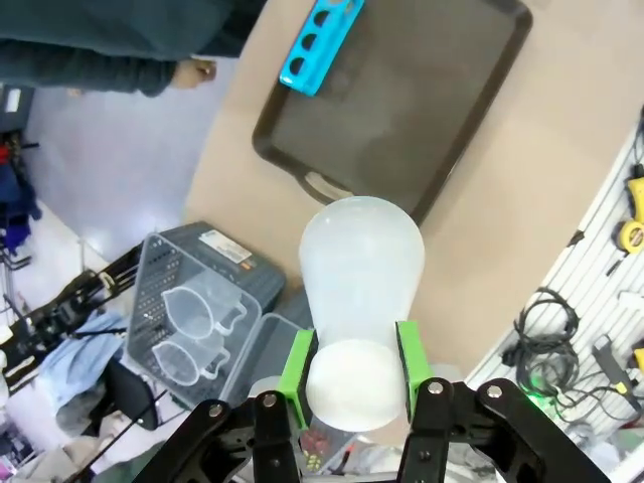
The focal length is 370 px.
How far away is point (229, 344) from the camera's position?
70.5 centimetres

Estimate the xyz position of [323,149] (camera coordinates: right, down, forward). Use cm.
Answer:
(-0.2, -14.7, 53.8)

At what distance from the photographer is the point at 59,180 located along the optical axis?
77.81 inches

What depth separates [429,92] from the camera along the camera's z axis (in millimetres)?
469

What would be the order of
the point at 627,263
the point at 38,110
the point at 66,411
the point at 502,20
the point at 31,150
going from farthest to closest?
the point at 31,150
the point at 38,110
the point at 66,411
the point at 627,263
the point at 502,20

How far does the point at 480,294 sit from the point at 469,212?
0.441ft

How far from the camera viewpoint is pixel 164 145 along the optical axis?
1650 millimetres

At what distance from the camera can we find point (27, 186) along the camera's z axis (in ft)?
6.780

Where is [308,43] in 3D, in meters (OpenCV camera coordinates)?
(-0.023, -0.280, 0.450)

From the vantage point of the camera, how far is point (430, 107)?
47.6 cm

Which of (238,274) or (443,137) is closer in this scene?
(443,137)

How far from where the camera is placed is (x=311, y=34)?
17.21 inches

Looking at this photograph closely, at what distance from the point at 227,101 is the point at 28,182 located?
2.615 m

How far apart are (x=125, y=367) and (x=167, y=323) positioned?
122.0cm

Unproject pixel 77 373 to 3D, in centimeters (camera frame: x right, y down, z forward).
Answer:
(-128.6, 65.9, 151.7)

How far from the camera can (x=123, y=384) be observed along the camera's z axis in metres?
1.677

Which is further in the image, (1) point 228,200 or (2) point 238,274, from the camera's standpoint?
(1) point 228,200

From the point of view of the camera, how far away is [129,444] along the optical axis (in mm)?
2181

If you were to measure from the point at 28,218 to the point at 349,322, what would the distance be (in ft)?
10.313

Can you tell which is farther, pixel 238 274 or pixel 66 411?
pixel 66 411

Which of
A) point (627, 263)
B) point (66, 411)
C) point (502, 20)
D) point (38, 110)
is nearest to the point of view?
point (502, 20)

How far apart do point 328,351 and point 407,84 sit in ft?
1.494

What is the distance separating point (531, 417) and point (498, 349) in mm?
711
